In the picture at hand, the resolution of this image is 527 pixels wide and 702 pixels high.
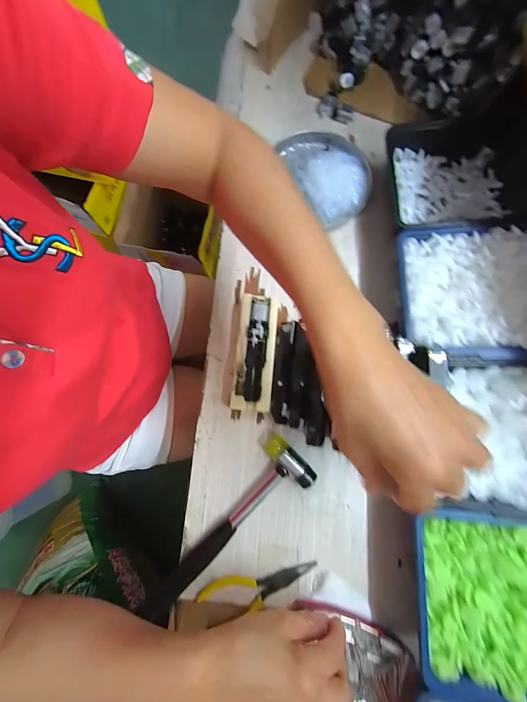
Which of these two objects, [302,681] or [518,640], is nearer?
[302,681]

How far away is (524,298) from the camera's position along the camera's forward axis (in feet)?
0.967

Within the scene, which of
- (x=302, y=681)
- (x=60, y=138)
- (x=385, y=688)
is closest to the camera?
(x=60, y=138)

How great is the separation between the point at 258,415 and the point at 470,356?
231 millimetres

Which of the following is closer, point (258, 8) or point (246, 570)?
point (246, 570)

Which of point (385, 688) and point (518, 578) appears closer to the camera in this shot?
point (518, 578)

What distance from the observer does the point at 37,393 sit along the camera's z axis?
0.205 m

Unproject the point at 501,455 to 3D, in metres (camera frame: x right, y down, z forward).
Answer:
(0.233, 0.104, 0.284)

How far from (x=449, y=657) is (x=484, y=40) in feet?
2.169

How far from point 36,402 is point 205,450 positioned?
0.178m

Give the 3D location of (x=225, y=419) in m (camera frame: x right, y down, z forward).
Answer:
(-0.046, 0.083, 0.335)

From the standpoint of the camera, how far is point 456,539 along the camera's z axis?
0.272 metres

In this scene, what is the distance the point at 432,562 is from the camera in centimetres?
26.7

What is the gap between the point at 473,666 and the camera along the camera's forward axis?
24.4cm

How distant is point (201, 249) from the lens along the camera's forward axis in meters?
0.688

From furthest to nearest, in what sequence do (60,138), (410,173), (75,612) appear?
(410,173)
(75,612)
(60,138)

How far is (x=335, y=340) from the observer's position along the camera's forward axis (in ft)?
0.535

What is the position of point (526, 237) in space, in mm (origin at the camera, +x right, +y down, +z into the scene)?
(275, -119, 305)

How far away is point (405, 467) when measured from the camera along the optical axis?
14.7 centimetres

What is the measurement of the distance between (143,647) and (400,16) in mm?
752

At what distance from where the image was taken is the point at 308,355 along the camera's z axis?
13.02 inches

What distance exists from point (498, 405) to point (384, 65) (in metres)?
0.514

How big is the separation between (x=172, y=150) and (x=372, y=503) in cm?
40.4
